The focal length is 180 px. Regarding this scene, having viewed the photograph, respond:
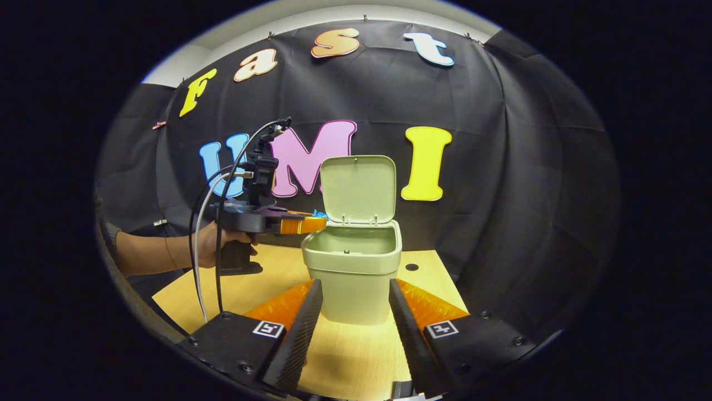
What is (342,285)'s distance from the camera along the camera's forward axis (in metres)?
0.29

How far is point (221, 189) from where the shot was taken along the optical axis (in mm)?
611

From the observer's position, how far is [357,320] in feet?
1.09

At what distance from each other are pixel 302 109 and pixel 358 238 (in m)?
0.51

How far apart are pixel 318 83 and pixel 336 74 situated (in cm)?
7.4

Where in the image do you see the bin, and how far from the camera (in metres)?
(352, 262), 0.270 metres

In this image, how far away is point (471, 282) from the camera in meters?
0.59

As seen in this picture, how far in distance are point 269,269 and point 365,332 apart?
44.6 centimetres

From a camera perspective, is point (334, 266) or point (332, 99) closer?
point (334, 266)

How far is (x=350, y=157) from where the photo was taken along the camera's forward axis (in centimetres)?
40.1

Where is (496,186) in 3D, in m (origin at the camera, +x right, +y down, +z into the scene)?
(0.552, -0.096, 0.547)

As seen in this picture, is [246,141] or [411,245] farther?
[411,245]

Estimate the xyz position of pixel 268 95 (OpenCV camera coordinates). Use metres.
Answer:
(-0.324, -0.468, 0.477)

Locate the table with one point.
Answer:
(356, 356)

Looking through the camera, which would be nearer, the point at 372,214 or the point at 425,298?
the point at 425,298

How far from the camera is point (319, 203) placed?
63.9cm

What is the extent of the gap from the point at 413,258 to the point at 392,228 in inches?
12.63

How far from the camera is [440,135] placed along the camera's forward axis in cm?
49.2

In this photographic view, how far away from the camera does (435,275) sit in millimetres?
535
